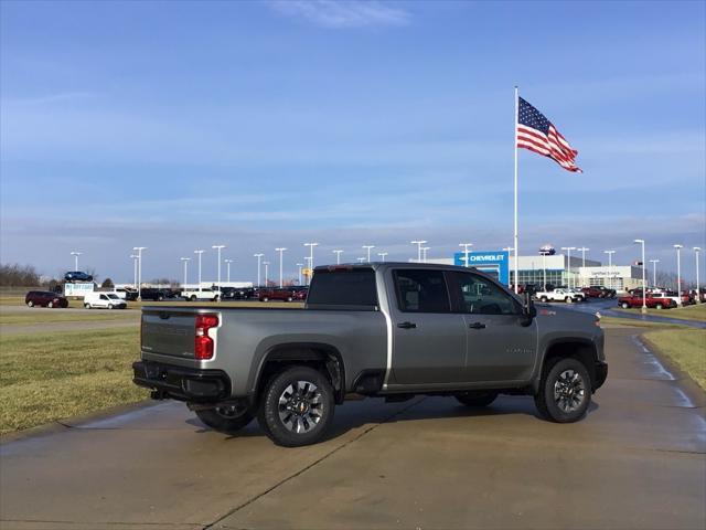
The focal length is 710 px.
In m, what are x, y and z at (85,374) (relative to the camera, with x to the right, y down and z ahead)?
(-4.74, 1.94, 12.59)

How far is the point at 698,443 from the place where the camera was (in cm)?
757

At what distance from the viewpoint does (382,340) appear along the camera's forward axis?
761cm

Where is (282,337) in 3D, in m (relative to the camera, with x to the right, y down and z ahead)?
(-0.70, 0.72, 7.06)

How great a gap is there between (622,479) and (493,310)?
2.77m

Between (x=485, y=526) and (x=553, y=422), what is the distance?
4127 mm

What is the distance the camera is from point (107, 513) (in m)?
5.18

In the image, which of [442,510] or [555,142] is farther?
[555,142]

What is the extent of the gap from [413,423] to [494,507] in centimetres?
331

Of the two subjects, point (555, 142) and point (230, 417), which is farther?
point (555, 142)

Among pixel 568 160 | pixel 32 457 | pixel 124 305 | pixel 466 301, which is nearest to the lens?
pixel 32 457

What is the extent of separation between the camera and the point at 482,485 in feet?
19.5

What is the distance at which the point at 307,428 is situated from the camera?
7258mm

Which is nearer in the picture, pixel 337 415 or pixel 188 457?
pixel 188 457

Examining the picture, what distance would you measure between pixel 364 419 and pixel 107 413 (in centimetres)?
339

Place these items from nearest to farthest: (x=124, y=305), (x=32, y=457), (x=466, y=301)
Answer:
(x=32, y=457)
(x=466, y=301)
(x=124, y=305)

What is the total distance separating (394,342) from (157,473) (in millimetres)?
2756

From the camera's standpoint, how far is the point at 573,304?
69.6 meters

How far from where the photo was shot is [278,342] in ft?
23.1

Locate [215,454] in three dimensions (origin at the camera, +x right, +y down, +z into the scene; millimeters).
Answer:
(-1359, 1872, 7031)

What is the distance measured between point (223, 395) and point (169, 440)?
4.66 ft

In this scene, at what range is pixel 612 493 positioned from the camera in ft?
18.9

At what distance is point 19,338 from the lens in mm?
20688
